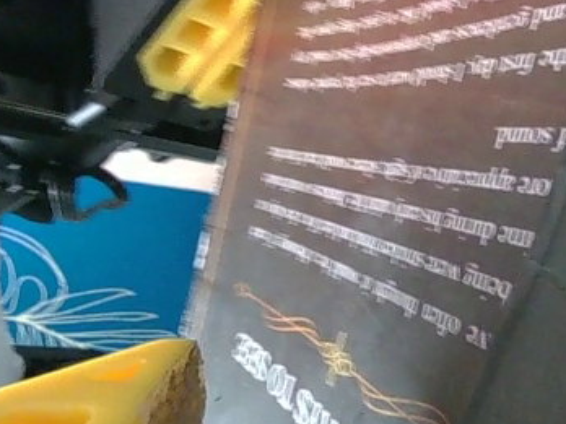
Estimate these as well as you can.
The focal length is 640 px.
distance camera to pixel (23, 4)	18.4 centimetres
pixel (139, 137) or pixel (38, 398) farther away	pixel (139, 137)
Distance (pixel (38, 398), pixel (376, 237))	5.8 centimetres
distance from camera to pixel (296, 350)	13.1 centimetres
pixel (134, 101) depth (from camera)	18.3 centimetres
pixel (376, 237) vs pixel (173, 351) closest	pixel (173, 351)
